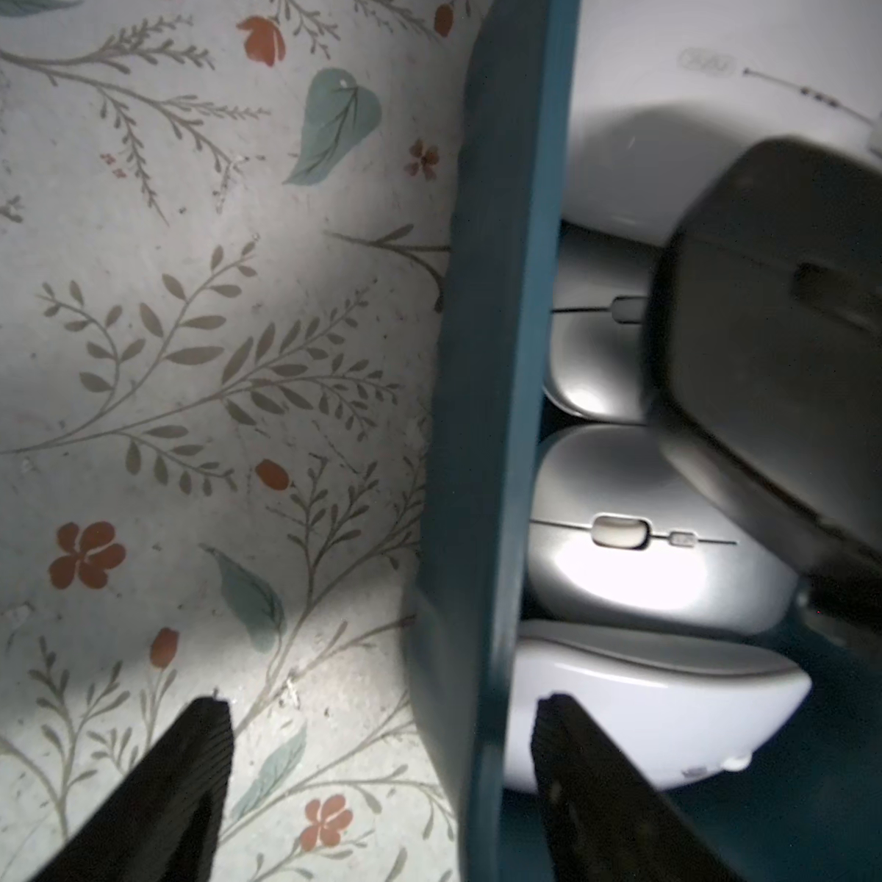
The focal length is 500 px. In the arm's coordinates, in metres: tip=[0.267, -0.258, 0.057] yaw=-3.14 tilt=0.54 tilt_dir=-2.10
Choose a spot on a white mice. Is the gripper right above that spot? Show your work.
White mice: at (648, 558)
Spot straight below the gripper: (328, 633)
Offset right in the image ≈ 0.084 m
Offset up in the image ≈ 0.020 m
Image right, in the arm's axes = (cos(yaw), sin(yaw)) = (cos(-3.14), sin(-3.14)) = (-1.000, -0.002)
Image up, in the arm's axes = (-sin(yaw), cos(yaw)) = (0.002, -1.000)
Move = offset right · image right + offset up · image up = 0.084 · (-1.000, -0.002) + 0.020 · (0.002, -1.000) = (-0.084, -0.020) m
Goal = tip + move = (0.267, -0.258) + (-0.084, -0.020) = (0.183, -0.278) m
Length of the move = √((-0.084)² + (-0.020)²) = 0.086 m
Lined up (within 0.02 m)? 0.086 ≥ 0.02, so no
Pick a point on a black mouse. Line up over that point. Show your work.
Black mouse: at (817, 344)
Spot straight below the gripper: (328, 633)
Offset right in the image ≈ 0.057 m
Offset up in the image ≈ 0.064 m
Image right, in the arm's axes = (cos(yaw), sin(yaw)) = (cos(-3.14), sin(-3.14)) = (-1.000, -0.002)
Image up, in the arm's axes = (-sin(yaw), cos(yaw)) = (0.002, -1.000)
Move = offset right · image right + offset up · image up = 0.057 · (-1.000, -0.002) + 0.064 · (0.002, -1.000) = (-0.057, -0.064) m
Goal = tip + move = (0.267, -0.258) + (-0.057, -0.064) = (0.210, -0.322) m
Length of the move = √((-0.057)² + (-0.064)²) = 0.086 m
Lined up already (within 0.02 m)? 0.086 ≥ 0.02, so no
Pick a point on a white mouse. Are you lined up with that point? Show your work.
White mouse: at (656, 716)
Spot straight below the gripper: (328, 633)
Offset right in the image ≈ 0.075 m
Offset up in the image ≈ -0.014 m
Image right, in the arm's axes = (cos(yaw), sin(yaw)) = (cos(-3.14), sin(-3.14)) = (-1.000, -0.002)
Image up, in the arm's axes = (-sin(yaw), cos(yaw)) = (0.002, -1.000)
Move = offset right · image right + offset up · image up = 0.075 · (-1.000, -0.002) + (-0.014) · (0.002, -1.000) = (-0.075, 0.014) m
Goal = tip + move = (0.267, -0.258) + (-0.075, 0.014) = (0.192, -0.244) m
Length of the move = √((-0.075)² + 0.014²) = 0.076 m
Lined up (within 0.02 m)? 0.076 ≥ 0.02, so no
